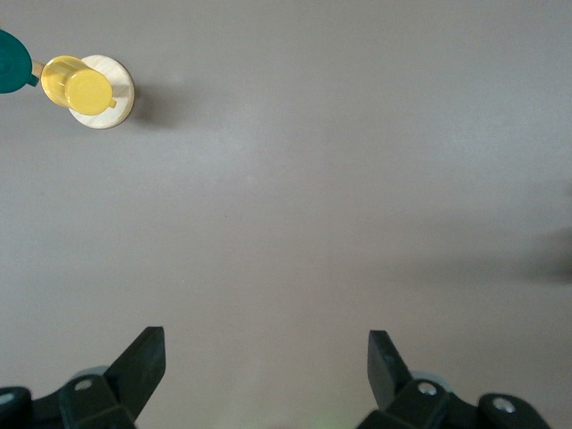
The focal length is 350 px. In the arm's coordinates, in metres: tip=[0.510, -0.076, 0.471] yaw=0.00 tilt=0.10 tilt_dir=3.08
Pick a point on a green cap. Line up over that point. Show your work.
Green cap: at (16, 75)
Spot straight below the gripper: (309, 230)
Gap right in the picture ≈ -0.309 m
Gap up in the picture ≈ 0.207 m
Picture right, in the arm's axes = (cos(yaw), sin(yaw)) = (cos(0.00), sin(0.00)) = (1.000, 0.000)
Picture up, in the arm's axes = (-sin(yaw), cos(yaw)) = (0.000, 1.000)
Move = gap right * picture right + gap up * picture up = -0.309 * (1.000, 0.000) + 0.207 * (0.000, 1.000) = (-0.309, 0.207) m
New position = tip + move = (0.510, -0.076) + (-0.309, 0.207) = (0.201, 0.131) m
Length of the move = sqrt((-0.309)^2 + 0.207^2) = 0.372 m
Lined up to begin with (within 0.02 m)? 0.372 >= 0.02, so no
